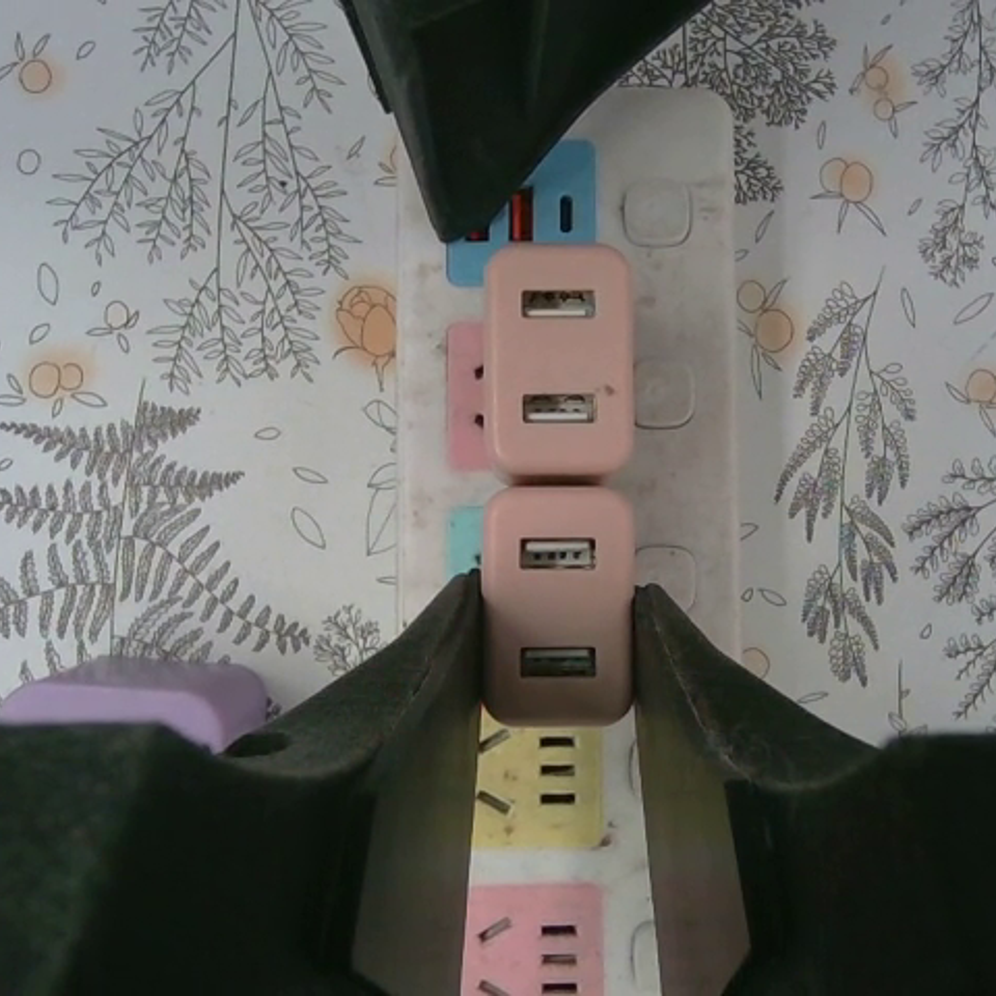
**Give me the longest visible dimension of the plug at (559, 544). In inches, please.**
approximately 1.6 in

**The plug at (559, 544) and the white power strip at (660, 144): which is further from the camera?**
the white power strip

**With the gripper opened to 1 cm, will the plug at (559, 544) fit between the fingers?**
no

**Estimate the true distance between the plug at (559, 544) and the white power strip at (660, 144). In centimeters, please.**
approximately 10.7 cm

